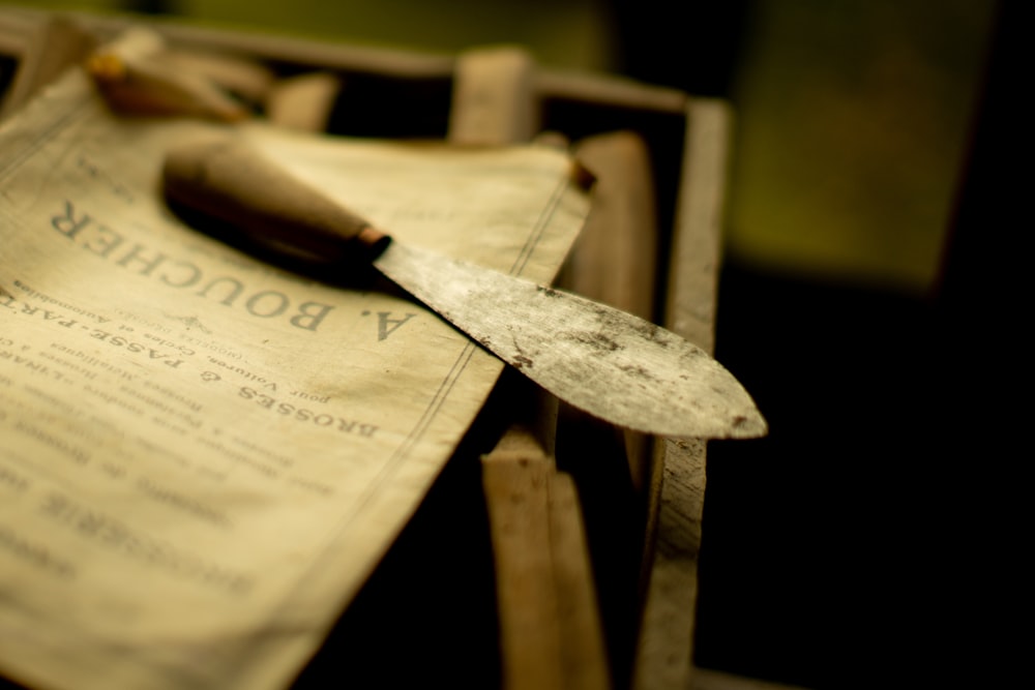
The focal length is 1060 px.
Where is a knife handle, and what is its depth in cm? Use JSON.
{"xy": [264, 200], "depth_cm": 35.2}
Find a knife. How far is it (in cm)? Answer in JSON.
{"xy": [481, 301], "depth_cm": 33.1}
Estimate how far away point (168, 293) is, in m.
0.34
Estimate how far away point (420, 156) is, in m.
0.41
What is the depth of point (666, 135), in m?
0.46
